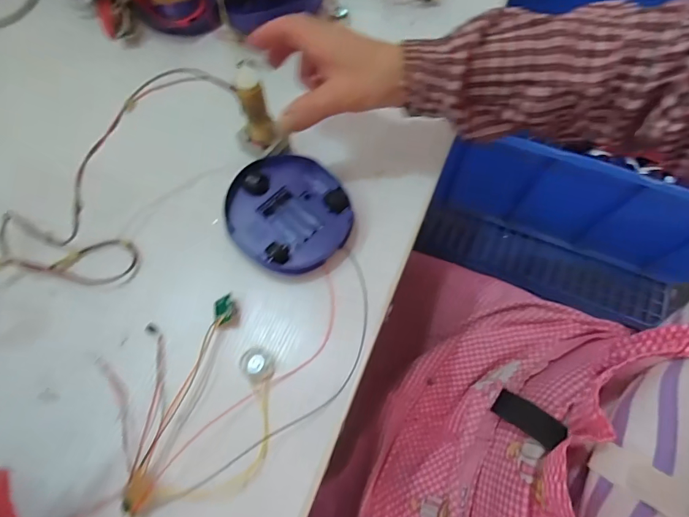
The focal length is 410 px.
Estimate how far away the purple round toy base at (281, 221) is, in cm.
37.4
